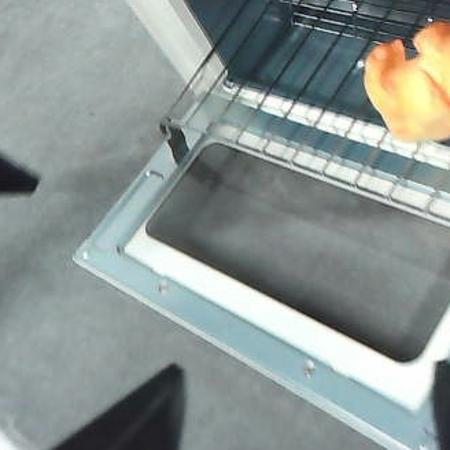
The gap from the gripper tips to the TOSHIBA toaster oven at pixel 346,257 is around 30 cm.
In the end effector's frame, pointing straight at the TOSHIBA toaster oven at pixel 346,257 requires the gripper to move down.
